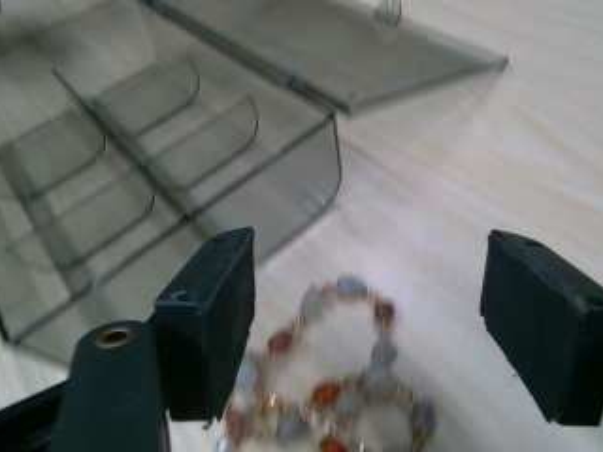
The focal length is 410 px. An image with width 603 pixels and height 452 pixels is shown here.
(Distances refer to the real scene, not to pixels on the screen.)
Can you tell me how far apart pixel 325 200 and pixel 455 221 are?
0.182 feet

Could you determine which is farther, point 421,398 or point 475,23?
point 475,23

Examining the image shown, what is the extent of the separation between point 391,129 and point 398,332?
10.7cm

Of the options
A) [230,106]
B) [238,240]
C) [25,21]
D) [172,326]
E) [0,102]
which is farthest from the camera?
[25,21]

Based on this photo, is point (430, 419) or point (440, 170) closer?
point (430, 419)

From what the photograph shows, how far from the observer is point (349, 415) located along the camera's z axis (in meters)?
0.130

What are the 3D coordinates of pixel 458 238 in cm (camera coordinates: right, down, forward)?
(6.3, 0.5, 16.0)

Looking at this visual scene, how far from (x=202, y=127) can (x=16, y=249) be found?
0.107 meters

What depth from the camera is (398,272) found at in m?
0.156

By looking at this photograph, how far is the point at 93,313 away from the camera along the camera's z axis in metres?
0.130

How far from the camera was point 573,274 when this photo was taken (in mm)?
69

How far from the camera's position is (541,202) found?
163mm

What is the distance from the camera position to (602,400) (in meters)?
0.063

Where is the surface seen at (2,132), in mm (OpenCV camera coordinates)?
(-181, -57, 260)

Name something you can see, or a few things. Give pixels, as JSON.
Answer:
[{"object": "bracelet", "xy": [345, 375]}]

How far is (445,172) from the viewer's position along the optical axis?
18.1cm

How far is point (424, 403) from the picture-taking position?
0.418 ft

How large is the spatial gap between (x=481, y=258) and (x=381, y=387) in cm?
6.2
